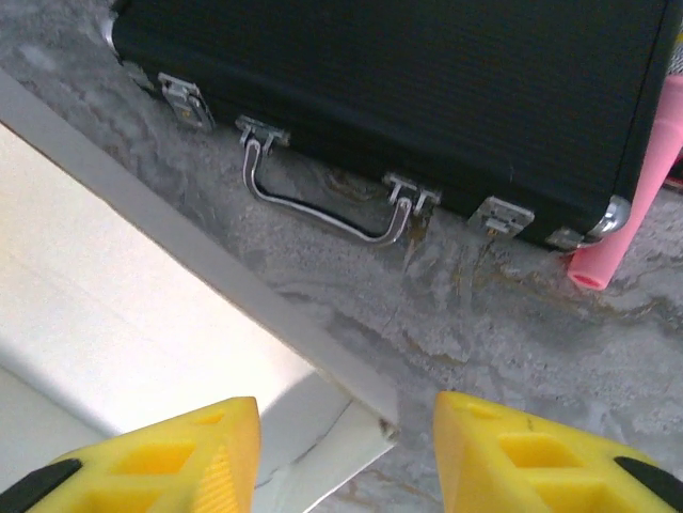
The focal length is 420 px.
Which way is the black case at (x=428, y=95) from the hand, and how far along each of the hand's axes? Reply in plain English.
1.7 in right, 2.2 in up and 6.2 in forward.
